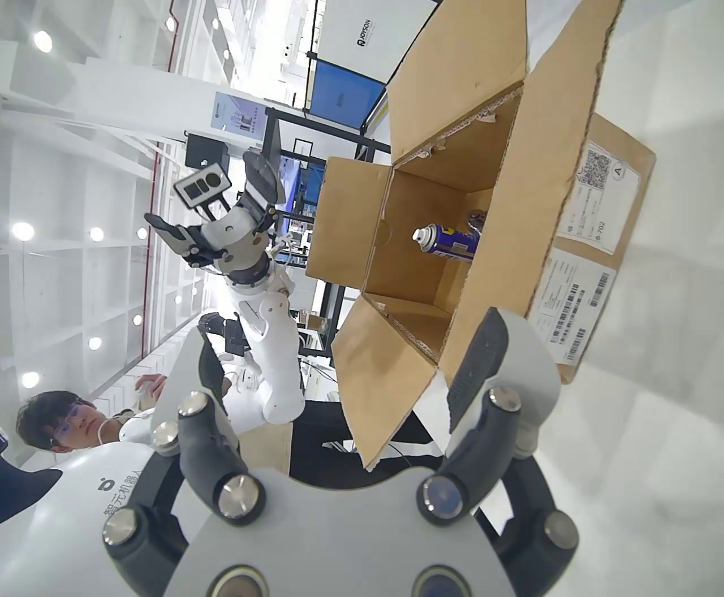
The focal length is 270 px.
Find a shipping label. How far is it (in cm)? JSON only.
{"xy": [587, 267], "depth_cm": 24.2}
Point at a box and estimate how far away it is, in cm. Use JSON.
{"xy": [431, 124], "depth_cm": 32.5}
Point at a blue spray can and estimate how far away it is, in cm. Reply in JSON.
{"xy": [447, 241], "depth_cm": 38.5}
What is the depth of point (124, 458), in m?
0.397
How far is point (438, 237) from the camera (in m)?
0.386
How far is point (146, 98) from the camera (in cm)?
283.5
